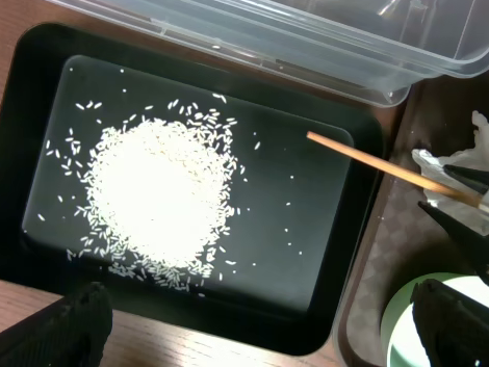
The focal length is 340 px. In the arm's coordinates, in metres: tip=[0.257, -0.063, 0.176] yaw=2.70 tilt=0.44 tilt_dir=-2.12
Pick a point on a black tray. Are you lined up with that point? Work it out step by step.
Black tray: at (267, 308)
Where the gripper would land: (247, 218)
Gap right in the image ~ 0.017 m
Gap up in the image ~ -0.075 m
Image right, in the arm's axes = (cos(yaw), sin(yaw)) = (cos(2.70), sin(2.70)) = (-0.904, 0.427)
Image up, in the arm's axes = (-sin(yaw), cos(yaw)) = (-0.427, -0.904)
Move = gap right * image right + gap up * image up = 0.017 * (-0.904, 0.427) + (-0.075) * (-0.427, -0.904) = (0.017, 0.075) m
Target = tip + move = (0.257, -0.063) + (0.017, 0.075) = (0.274, 0.012) m
Distance to move = sqrt(0.017**2 + 0.075**2) = 0.077 m
Lined up (within 0.02 m)? 0.077 >= 0.02, so no
